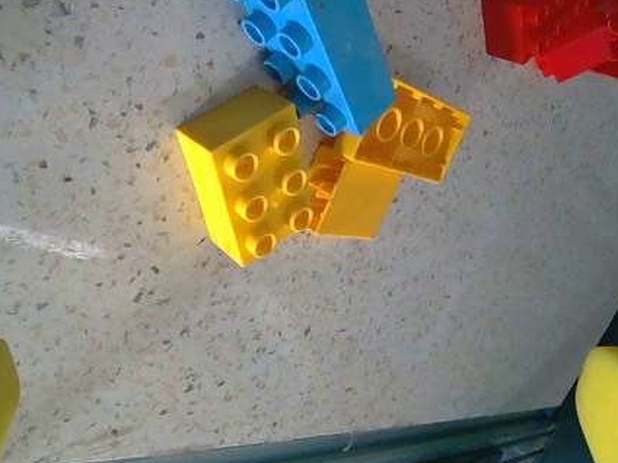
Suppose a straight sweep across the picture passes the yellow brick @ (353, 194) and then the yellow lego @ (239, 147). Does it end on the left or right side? left
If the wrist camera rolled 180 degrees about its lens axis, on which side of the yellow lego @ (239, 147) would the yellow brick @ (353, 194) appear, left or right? left
